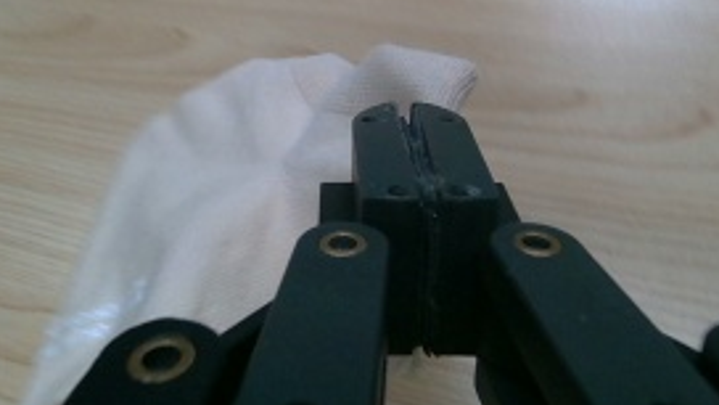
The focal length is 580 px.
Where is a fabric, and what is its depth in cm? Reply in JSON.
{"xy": [210, 207], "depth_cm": 16.1}
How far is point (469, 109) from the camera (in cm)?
17.1
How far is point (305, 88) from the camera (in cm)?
18.2
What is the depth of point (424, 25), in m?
0.193
